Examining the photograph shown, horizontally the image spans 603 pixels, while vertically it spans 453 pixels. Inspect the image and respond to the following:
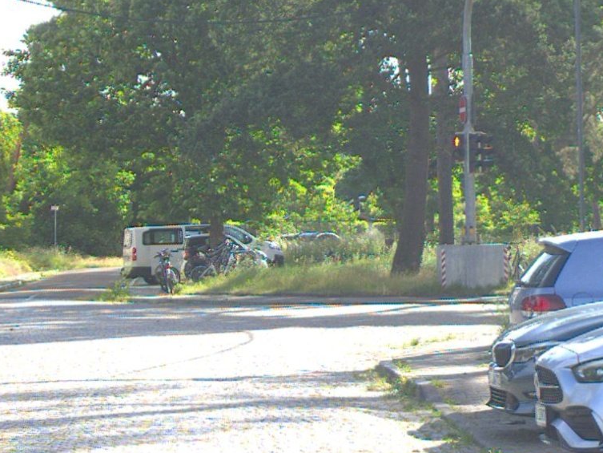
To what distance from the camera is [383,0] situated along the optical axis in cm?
6744

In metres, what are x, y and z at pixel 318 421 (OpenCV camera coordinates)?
(0.13, 1.53, 21.75)

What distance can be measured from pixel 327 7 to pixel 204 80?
12.0 metres

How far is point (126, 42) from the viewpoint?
77.0 m

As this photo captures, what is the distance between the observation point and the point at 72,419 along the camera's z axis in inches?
876

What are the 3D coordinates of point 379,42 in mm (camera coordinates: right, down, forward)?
(1837, -4343, 65271)

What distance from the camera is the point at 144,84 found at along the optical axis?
254 ft

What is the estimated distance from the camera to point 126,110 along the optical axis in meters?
78.9

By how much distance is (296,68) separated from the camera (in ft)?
218

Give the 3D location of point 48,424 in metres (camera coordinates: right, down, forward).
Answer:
(-1.98, 1.54, 21.44)

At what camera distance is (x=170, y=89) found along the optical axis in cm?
7683

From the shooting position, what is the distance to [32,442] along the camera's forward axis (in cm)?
1966

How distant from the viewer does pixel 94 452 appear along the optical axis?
1877 centimetres
